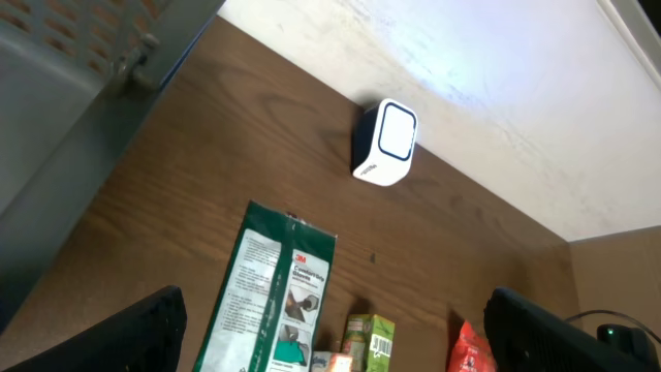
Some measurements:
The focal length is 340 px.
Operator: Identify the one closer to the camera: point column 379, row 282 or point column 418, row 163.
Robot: point column 379, row 282
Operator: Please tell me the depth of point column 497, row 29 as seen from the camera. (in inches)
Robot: 18.4 in
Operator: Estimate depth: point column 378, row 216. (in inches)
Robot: 22.4 in
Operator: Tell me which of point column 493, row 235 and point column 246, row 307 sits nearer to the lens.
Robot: point column 246, row 307
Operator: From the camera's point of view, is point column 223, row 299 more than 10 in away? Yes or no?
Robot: yes
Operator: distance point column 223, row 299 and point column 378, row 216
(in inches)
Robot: 11.4 in
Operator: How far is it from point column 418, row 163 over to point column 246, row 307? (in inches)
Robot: 17.6 in
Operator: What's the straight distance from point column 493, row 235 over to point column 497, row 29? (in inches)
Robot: 18.5 in
